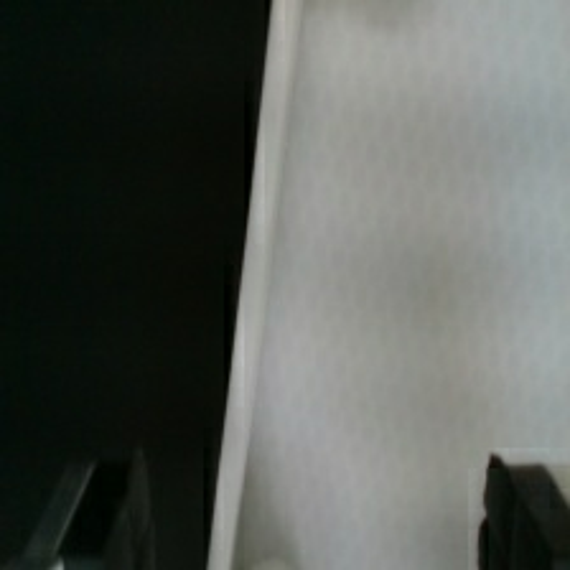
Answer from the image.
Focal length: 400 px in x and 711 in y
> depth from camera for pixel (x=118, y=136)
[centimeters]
14.8 centimeters.
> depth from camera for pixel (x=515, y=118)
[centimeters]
13.6 centimeters.
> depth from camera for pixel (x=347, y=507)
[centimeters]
15.9 centimeters.
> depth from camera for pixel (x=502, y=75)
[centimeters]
13.5 centimeters.
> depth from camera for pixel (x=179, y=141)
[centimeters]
14.6 centimeters.
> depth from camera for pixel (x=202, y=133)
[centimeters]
14.5 centimeters.
